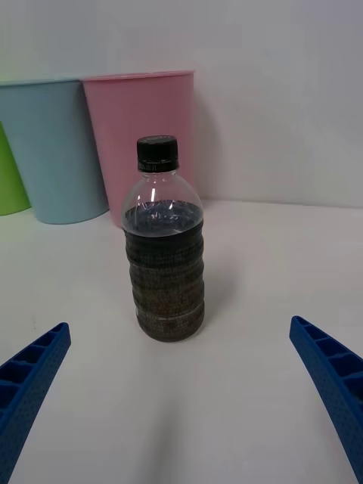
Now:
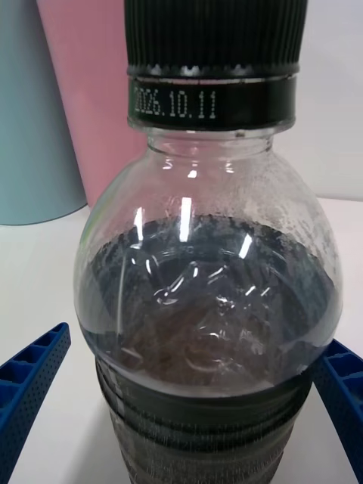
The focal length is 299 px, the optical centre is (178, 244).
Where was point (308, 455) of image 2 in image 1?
[224, 317]
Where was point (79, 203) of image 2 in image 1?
[102, 210]
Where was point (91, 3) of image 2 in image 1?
[117, 99]
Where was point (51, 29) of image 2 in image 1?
[94, 109]
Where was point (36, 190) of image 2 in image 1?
[77, 200]
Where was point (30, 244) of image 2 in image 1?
[73, 234]
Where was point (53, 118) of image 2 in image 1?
[89, 154]
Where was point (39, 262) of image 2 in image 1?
[81, 243]
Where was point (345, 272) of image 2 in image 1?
[270, 245]
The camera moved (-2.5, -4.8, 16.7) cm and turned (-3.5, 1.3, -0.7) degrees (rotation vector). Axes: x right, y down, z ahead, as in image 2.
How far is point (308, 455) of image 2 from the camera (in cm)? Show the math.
In image 1: (224, 317)
Lens distortion: too large to triangulate
Depth by eye ≈ 14.6 cm
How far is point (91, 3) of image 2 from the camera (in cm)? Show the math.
In image 1: (117, 99)
Lens distortion: too large to triangulate
Depth by eye ≈ 19.2 cm
